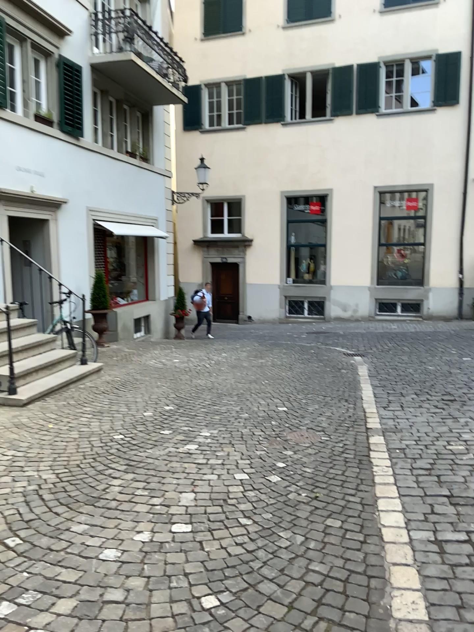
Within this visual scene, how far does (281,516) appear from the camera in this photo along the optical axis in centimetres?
312

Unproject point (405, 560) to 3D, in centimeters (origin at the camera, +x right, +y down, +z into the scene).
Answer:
(84, 124, 263)

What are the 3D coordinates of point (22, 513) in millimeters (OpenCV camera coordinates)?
(-1283, 1185, 3115)

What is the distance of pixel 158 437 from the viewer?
4.59 meters

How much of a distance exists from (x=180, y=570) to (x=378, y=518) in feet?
4.06

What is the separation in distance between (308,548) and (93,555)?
1.11 metres

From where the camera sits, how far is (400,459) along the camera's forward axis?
406 centimetres

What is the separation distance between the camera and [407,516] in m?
3.11

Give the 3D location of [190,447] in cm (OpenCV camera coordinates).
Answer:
(-40, 110, 435)

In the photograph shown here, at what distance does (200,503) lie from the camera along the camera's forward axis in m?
3.26

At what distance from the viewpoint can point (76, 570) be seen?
252cm

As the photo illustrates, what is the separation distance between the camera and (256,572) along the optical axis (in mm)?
2527

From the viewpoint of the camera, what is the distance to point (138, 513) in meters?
3.12

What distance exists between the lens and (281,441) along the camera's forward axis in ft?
14.7
